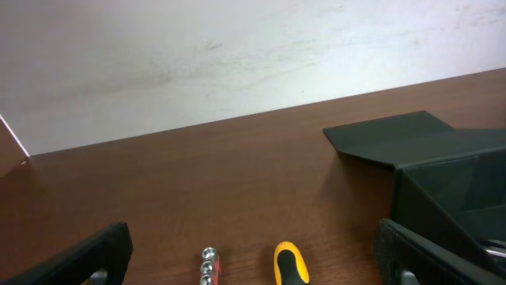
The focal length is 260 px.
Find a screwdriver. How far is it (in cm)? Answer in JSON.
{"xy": [290, 270], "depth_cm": 23.1}
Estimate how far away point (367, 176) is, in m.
0.369
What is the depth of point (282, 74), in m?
0.592
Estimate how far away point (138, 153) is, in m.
0.551
